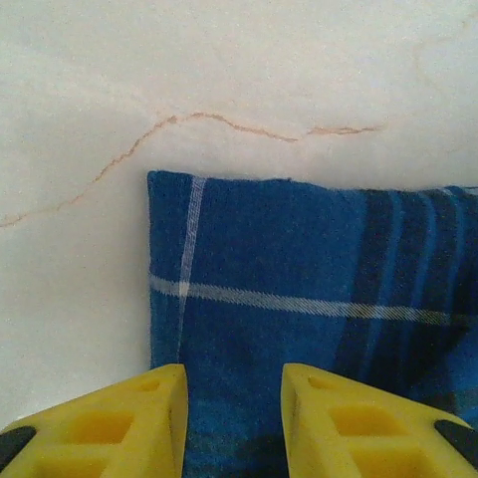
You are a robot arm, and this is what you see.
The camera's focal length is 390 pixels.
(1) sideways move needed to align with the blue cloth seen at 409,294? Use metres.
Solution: 0.056 metres right
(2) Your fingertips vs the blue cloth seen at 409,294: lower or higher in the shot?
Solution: Lower
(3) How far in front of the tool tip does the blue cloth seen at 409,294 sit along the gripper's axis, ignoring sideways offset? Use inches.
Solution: Approximately 1.4 inches
